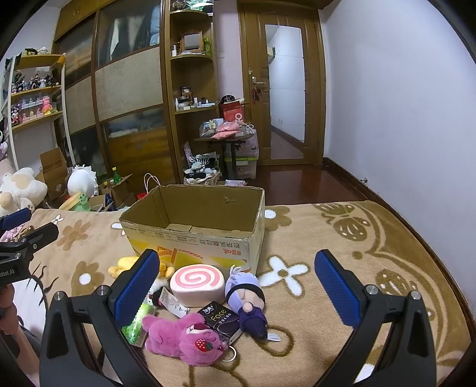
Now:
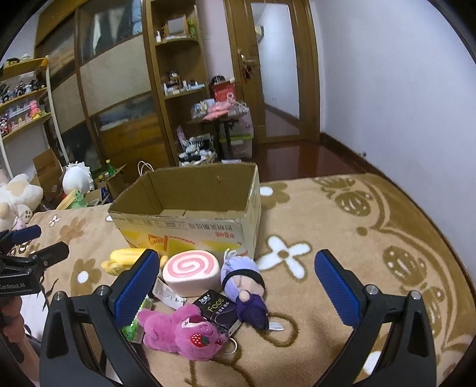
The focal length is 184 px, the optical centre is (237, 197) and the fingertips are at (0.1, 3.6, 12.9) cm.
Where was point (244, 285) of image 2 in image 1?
[247, 298]
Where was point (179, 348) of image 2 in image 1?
[182, 352]
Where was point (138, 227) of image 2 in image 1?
[148, 238]
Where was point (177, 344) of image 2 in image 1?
[180, 349]
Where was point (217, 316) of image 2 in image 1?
[220, 325]
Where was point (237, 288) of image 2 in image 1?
[241, 300]
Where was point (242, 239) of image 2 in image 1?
[248, 256]
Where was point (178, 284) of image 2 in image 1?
[185, 294]
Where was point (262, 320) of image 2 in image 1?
[263, 330]
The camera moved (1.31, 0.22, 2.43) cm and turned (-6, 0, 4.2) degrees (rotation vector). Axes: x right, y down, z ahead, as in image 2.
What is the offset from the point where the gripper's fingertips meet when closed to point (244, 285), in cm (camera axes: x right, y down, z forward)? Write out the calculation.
Same point in image 1: (247, 298)
Lens distortion: too large to triangulate
Depth ≈ 19.2 cm
Right of the camera ≈ 0.8 cm
Down from the camera ≈ 10.0 cm
From the fingertips = (right, down, depth) − fingertips = (0.8, 10.0, 19.2) − (0.1, 3.6, 12.9) = (0.7, 6.4, 6.3) cm
Between the fingers? no
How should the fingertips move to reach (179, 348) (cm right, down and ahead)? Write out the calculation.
Same point in image 1: (182, 352)
Lens distortion: too large to triangulate
Depth ≈ 14.7 cm
Right of the camera ≈ -6.5 cm
Down from the camera ≈ 16.9 cm
From the fingertips = (right, down, depth) − fingertips = (-6.5, 16.9, 14.7) − (0.1, 3.6, 12.9) = (-6.6, 13.3, 1.8) cm
Between the fingers? no
